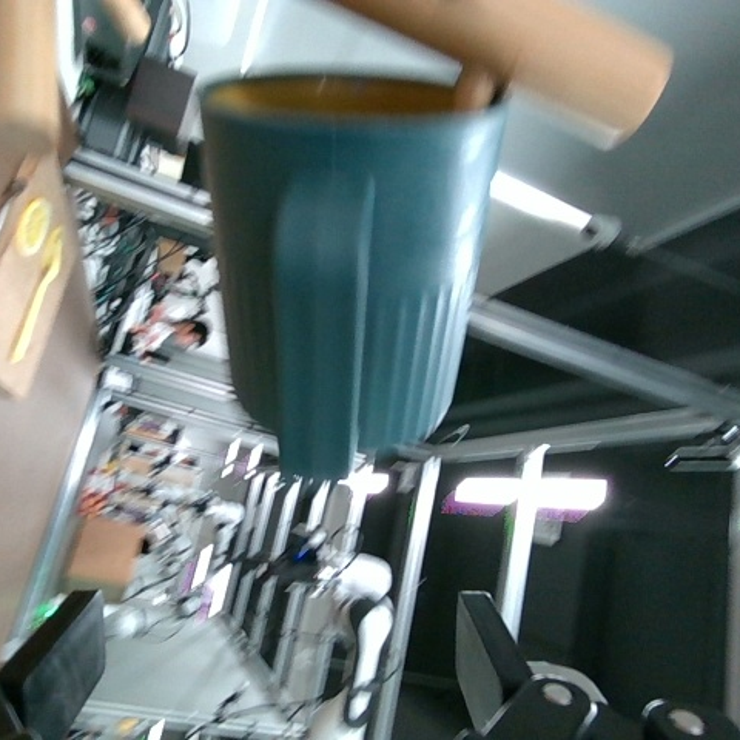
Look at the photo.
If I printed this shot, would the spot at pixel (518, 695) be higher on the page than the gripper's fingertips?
no
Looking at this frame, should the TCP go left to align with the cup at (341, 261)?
no
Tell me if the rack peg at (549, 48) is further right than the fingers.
yes
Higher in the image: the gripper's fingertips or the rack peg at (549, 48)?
the rack peg at (549, 48)
